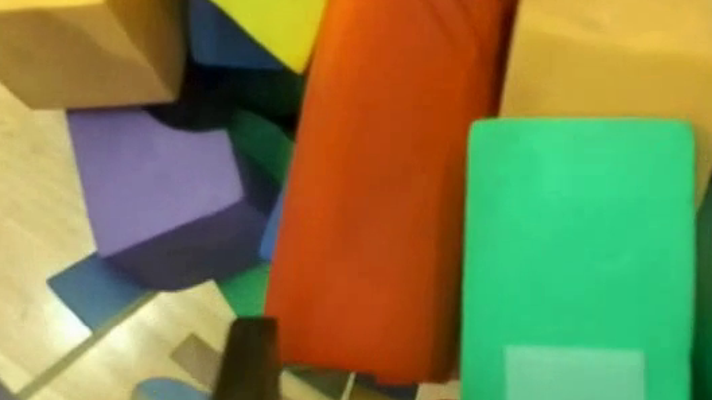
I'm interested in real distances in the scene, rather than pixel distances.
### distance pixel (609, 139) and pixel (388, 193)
About 0.039m.

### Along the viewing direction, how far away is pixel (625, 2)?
About 0.172m.

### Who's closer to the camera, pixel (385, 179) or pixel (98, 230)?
Pixel (385, 179).

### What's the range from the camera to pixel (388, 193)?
About 0.175m.

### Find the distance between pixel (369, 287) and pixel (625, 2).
About 0.066m.

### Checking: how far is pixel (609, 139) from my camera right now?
About 0.160m.

